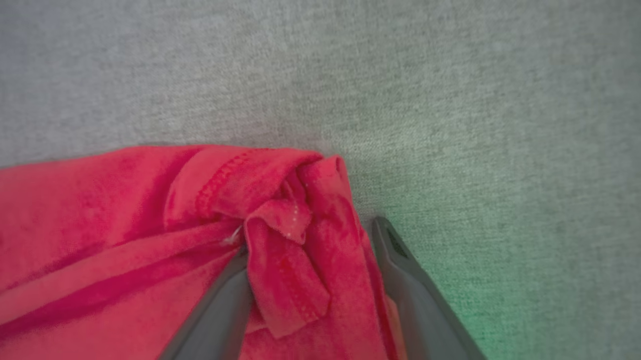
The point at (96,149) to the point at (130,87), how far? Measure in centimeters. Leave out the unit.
2.9

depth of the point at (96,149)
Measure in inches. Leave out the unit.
3.9

